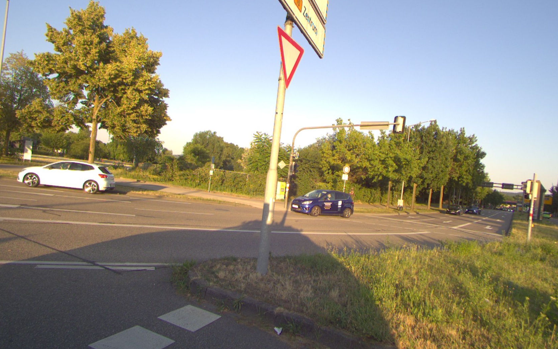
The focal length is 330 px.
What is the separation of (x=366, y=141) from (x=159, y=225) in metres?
26.1

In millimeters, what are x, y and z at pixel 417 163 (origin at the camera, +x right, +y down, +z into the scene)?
(14341, -1076, 34005)

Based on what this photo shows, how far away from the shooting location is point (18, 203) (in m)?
10.1

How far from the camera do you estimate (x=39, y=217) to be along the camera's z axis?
8236mm

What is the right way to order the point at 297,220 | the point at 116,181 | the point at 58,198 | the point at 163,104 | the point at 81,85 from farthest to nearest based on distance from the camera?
the point at 163,104 → the point at 81,85 → the point at 116,181 → the point at 297,220 → the point at 58,198

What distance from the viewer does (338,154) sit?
1298 inches

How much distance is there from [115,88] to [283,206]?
12.7 meters

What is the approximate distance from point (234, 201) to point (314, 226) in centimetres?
989

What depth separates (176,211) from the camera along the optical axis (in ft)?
43.9

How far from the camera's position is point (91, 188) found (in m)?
16.0

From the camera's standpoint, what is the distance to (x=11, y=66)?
27848mm

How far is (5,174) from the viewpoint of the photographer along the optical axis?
796 inches

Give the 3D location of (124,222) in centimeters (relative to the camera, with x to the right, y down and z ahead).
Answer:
(-419, 127, 901)

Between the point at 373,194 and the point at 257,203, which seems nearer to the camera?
the point at 257,203

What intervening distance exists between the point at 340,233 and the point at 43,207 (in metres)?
9.74

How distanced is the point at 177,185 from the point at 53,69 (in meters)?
12.3

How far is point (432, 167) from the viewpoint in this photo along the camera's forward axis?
3992 cm

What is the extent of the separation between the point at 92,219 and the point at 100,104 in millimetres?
13687

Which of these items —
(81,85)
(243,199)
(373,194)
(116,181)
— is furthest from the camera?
(373,194)

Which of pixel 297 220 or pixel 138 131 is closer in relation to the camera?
pixel 297 220

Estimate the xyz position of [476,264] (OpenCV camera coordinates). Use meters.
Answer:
(4.32, 1.90, 7.15)

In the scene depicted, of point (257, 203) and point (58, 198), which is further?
point (257, 203)

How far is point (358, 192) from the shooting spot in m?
40.2
